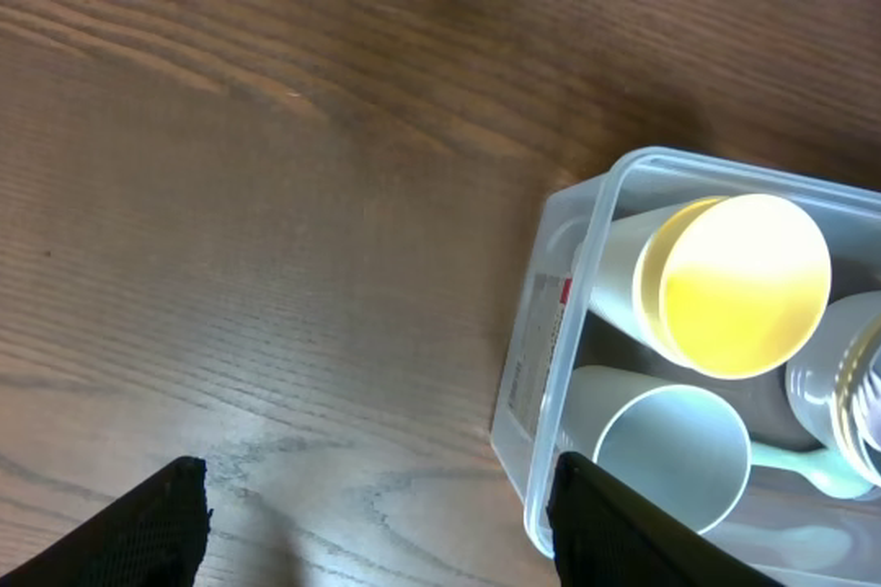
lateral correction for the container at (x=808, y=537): right
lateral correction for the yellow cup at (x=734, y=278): right
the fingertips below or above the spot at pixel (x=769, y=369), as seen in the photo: below
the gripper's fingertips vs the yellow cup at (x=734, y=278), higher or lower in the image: lower
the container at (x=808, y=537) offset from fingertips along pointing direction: 18 cm
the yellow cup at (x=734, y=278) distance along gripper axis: 14 cm
